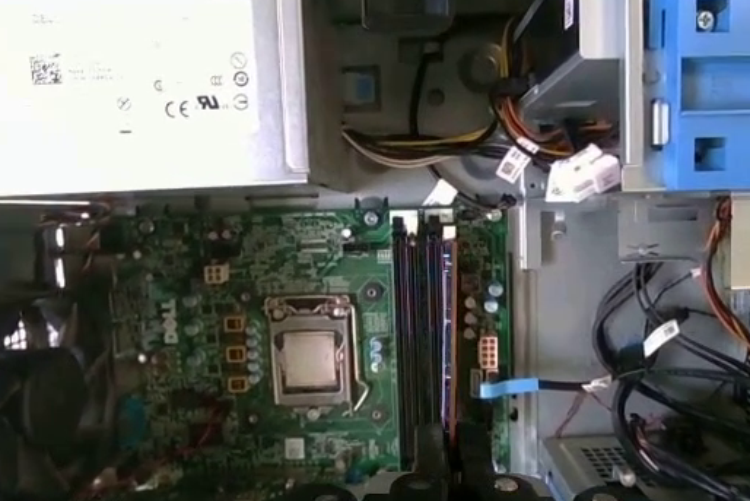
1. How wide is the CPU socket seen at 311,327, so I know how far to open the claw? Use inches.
2.0 inches
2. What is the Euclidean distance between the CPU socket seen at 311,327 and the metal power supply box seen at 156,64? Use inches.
7.2 inches
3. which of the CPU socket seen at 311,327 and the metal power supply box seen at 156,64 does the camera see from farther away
the CPU socket
